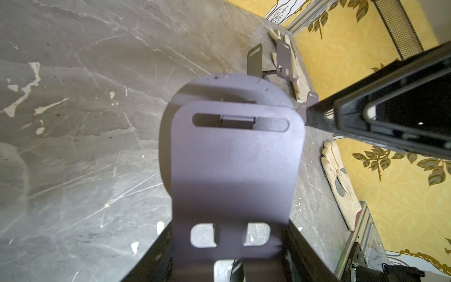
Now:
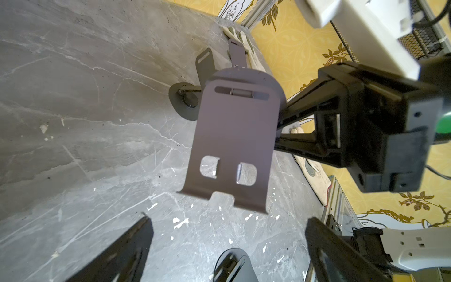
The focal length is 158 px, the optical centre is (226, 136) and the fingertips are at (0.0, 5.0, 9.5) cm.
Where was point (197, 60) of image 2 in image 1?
[249, 54]
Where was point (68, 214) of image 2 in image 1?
[120, 173]
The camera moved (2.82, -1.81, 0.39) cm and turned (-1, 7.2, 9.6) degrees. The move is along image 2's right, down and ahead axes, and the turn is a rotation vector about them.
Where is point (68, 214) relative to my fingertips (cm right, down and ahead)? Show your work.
In image 1: (120, 173)
Lens distortion: small
Without the rotation = (120, 173) rotated by (1, -7.2, -9.6) degrees = (98, 194)
Parallax in x = 98 - 68 = 30 px
Pixels from centre = 98 - 226 = -128 px
Depth = (focal length * move right - pixels from centre * move ahead) / parallax = (158 * 2.82 - (-128) * 0.39) / 30 = (445.56 - (-49.92)) / 30 = 495.48 / 30 = 16.5 cm
Right of the camera ~ -16.7 cm
Down from the camera ~ 7.7 cm
Offset = (right, down, depth) - fingertips = (-16.7, 7.7, 16.5) - (0.0, 5.0, 9.5) = (-16.7, 2.7, 7.0) cm
Is that point where the fingertips would close? no
